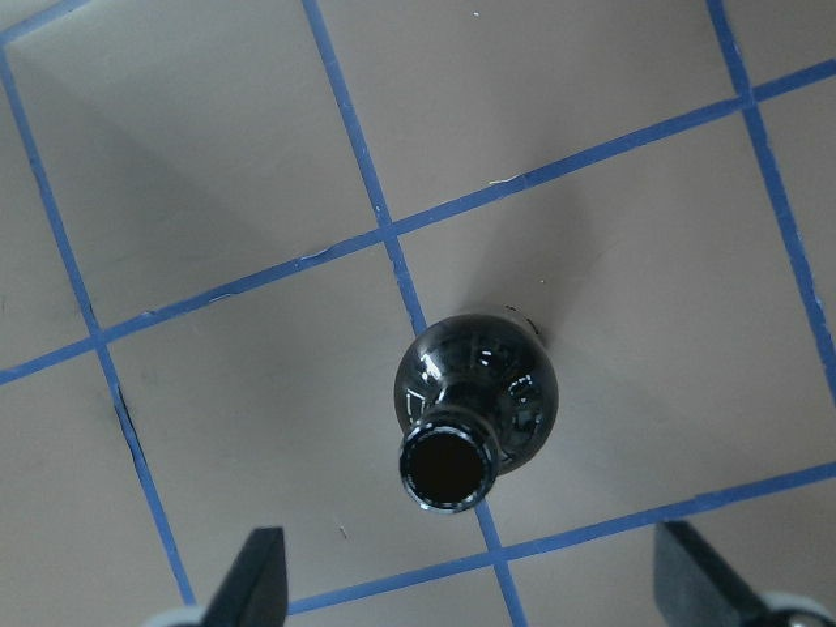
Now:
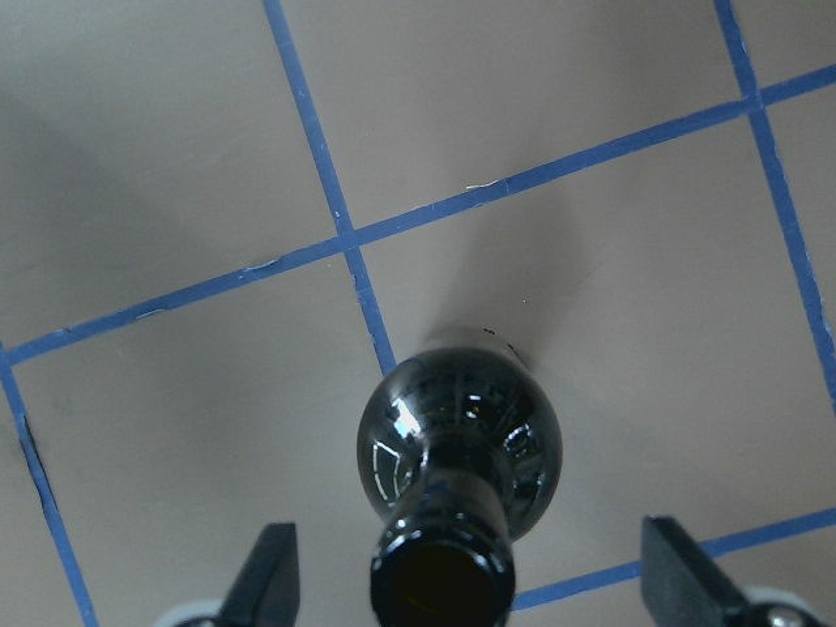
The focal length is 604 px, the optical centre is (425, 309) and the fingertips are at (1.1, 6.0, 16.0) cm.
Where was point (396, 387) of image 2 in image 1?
[424, 345]
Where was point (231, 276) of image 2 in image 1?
[288, 264]
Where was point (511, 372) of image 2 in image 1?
[519, 335]
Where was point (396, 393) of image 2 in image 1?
[423, 350]
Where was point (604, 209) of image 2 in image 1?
[612, 199]
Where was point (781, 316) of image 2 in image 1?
[776, 291]
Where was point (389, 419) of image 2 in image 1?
[418, 371]
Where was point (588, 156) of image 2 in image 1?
[597, 152]
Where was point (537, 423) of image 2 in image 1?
[537, 375]
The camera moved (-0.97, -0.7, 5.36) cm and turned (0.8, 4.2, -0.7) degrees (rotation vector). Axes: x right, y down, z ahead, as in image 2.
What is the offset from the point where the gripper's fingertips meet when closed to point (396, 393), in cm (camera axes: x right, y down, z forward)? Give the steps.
Same point in image 1: (423, 350)
Lens distortion: small
With the camera's turn undone = (423, 350) rotated by (-0.8, -4.2, 0.7) degrees = (378, 358)
Disparity in y = 358 − 393 = -35 px
Pixels from centre = 358 − 309 = 49 px
Depth = (focal length × move down − pixels from centre × move ahead) ÷ disparity = (604 × (-0.7) − 49 × 5.36) ÷ (-35) = (-422.8 − 262.64) ÷ (-35) = -685.44 ÷ (-35) = 19.6 cm
Right of the camera = (x − centre x) × depth ÷ focal length = (396 − 425) × 19.6 ÷ 604 = -0.9 cm
Down from the camera = (y − centre y) × depth ÷ focal length = (393 − 309) × 19.6 ÷ 604 = 2.7 cm
Offset = (right, down, depth) − fingertips = (-0.9, 2.7, 19.6) − (1.1, 6.0, 16.0) = (-2.0, -3.3, 3.6) cm
If I closed now, would that point be between the fingertips? no
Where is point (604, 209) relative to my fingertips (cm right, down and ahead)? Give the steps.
Same point in image 1: (612, 199)
Lens distortion: small
With the camera's turn undone = (612, 199) rotated by (-0.8, -4.2, 0.7) degrees = (565, 212)
Disparity in x = 565 − 604 = -39 px
Pixels from centre = 565 − 425 = 140 px
Depth = (focal length × move right − pixels from centre × move ahead) ÷ disparity = (604 × (-0.97) − 140 × 5.36) ÷ (-39) = (-585.88 − 750.4) ÷ (-39) = -1336.28 ÷ (-39) = 34.3 cm
Right of the camera = (x − centre x) × depth ÷ focal length = (604 − 425) × 34.3 ÷ 604 = 10.2 cm
Down from the camera = (y − centre y) × depth ÷ focal length = (209 − 309) × 34.3 ÷ 604 = -5.7 cm
Offset = (right, down, depth) − fingertips = (10.2, -5.7, 34.3) − (1.1, 6.0, 16.0) = (9.1, -11.7, 18.3) cm
If I closed now, would that point be between the fingertips? no
